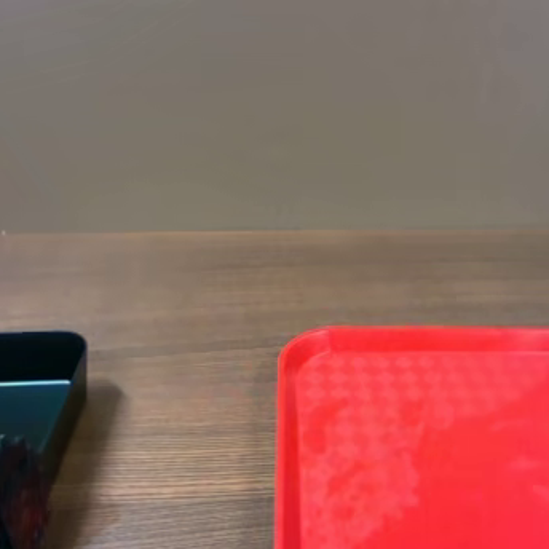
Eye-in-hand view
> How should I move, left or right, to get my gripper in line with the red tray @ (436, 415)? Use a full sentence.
For alignment with the red tray, the direction of travel is right.
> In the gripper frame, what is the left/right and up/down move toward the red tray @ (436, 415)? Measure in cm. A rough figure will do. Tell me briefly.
It's 9 centimeters right and 16 centimeters down.
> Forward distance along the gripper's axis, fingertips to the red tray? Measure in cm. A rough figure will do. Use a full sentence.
Depth-wise, along the approach, the red tray lies in front of the fingers by 21 centimeters.
